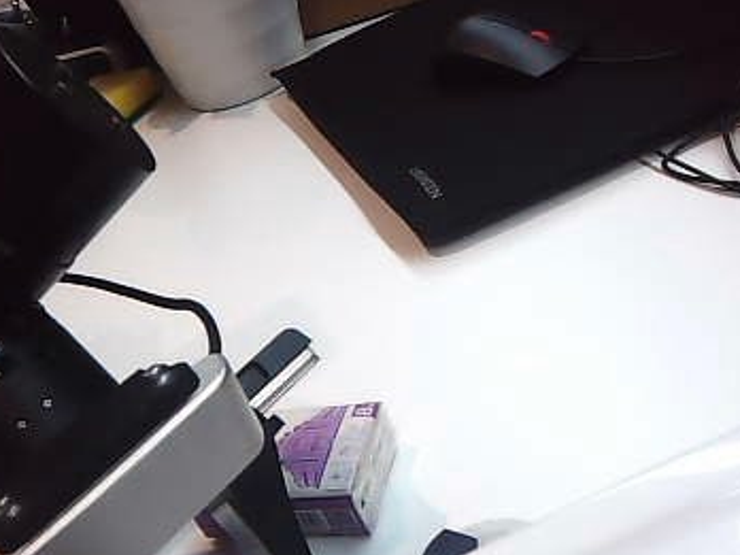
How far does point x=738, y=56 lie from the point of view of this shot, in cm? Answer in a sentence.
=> The estimated depth of point x=738, y=56 from the camera is 59.5 cm.
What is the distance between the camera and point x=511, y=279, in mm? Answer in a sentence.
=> In camera coordinates, point x=511, y=279 has a depth of 505 mm.
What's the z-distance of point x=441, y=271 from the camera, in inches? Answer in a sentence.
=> The range from the camera to point x=441, y=271 is 21.0 in.
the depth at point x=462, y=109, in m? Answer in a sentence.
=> The distance between the lens and point x=462, y=109 is 0.648 m.
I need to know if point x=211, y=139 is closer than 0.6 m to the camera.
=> no
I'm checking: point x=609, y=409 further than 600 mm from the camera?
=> no
